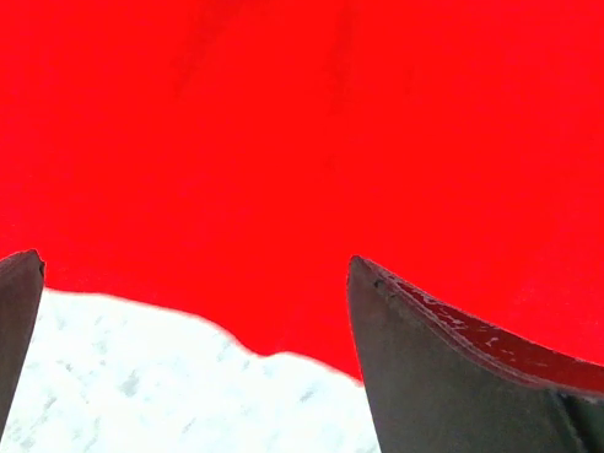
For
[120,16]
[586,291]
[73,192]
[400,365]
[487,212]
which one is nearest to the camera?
[400,365]

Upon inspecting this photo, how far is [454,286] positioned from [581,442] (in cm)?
23.0

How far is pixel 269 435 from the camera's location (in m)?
0.31

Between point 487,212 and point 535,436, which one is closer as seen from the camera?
point 535,436

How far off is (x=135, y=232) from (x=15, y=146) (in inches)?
2.80

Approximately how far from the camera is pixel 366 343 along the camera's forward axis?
136mm

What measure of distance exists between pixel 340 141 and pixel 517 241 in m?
0.10

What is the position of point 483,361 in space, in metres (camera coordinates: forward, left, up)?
(0.084, -0.026, -0.020)

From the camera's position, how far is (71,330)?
0.891 feet

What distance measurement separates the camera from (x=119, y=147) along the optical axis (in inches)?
9.48

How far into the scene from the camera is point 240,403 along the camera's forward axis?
299 millimetres

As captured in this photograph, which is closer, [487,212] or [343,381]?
[487,212]

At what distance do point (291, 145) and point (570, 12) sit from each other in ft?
0.43

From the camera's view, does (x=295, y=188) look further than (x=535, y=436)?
Yes

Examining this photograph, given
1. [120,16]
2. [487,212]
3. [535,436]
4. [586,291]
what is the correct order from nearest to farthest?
1. [535,436]
2. [120,16]
3. [487,212]
4. [586,291]

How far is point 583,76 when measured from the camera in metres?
0.26

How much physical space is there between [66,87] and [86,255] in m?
0.08

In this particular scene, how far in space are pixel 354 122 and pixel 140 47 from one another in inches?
4.07

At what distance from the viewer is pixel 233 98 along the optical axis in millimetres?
240

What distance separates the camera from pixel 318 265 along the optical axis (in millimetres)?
272

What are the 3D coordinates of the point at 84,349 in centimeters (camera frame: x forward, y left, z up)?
(27.6, 11.9, -6.7)

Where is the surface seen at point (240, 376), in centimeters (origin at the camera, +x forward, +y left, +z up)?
(29.2, 3.5, -8.2)

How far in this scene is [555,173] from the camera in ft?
0.88
